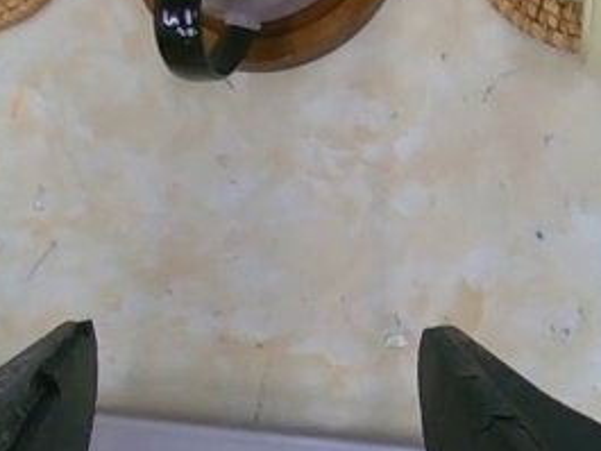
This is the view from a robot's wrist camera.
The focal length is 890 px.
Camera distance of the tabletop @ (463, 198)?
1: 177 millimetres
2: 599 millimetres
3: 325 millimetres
3: 325 millimetres
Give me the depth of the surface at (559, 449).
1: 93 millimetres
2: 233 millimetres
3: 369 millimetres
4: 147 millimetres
1: 93 millimetres
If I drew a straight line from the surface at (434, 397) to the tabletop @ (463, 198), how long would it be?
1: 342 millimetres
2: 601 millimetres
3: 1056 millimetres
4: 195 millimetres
4: 195 millimetres
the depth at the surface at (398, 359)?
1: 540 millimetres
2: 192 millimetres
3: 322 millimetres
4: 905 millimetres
3: 322 millimetres
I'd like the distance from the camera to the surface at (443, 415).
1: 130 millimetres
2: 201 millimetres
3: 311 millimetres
1: 130 millimetres
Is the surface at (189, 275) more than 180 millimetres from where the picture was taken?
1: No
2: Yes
2: Yes
